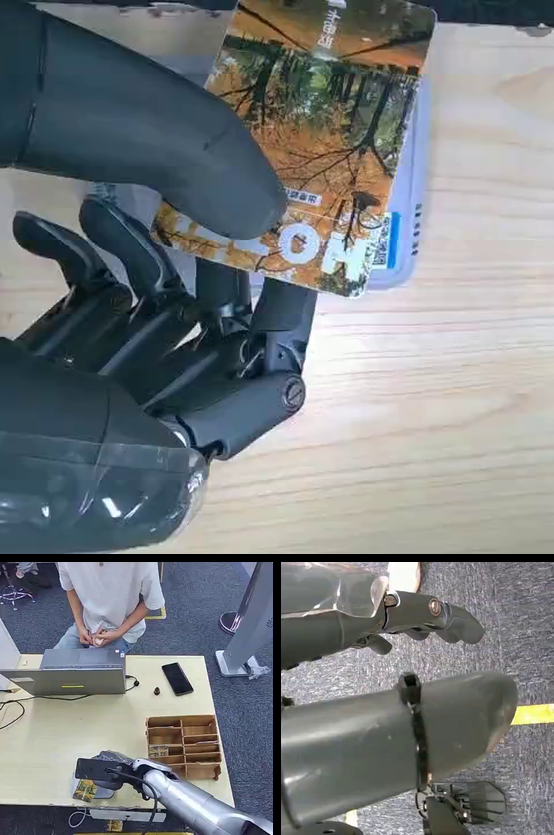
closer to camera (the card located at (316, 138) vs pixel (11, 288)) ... card located at (316, 138)
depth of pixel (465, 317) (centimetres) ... 24.5
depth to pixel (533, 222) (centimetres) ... 23.4
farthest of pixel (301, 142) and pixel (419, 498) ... pixel (419, 498)
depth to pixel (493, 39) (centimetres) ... 20.3
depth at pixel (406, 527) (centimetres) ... 28.3
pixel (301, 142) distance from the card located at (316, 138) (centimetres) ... 0.4
